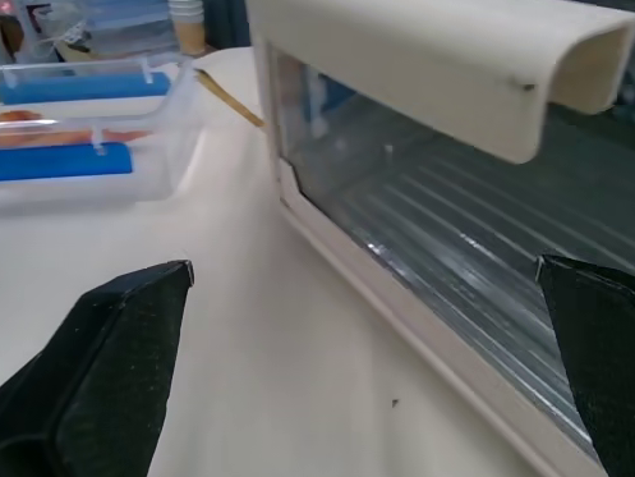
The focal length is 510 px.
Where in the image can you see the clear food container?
(70, 133)

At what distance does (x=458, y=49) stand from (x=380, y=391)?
0.163 m

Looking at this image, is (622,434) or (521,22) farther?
(521,22)

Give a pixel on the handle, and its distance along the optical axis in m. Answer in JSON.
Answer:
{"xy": [441, 42], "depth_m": 0.117}

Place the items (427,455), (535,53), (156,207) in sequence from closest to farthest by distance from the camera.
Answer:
(535,53), (427,455), (156,207)

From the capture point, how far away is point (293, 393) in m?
0.233

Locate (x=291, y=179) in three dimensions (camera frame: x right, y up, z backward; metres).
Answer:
(-0.014, 0.034, -0.289)

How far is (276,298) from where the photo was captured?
0.924 ft

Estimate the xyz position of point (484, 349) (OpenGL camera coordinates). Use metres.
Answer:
(0.070, -0.047, -0.206)

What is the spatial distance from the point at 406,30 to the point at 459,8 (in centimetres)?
1.5

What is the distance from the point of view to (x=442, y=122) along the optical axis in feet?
0.414

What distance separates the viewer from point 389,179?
0.316 metres

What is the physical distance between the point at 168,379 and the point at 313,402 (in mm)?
149

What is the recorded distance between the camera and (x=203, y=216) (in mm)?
354

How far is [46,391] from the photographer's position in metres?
0.061

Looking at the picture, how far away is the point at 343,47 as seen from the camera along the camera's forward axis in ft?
0.507

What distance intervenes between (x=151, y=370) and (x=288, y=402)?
15.7 cm

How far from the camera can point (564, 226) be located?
10.66 inches
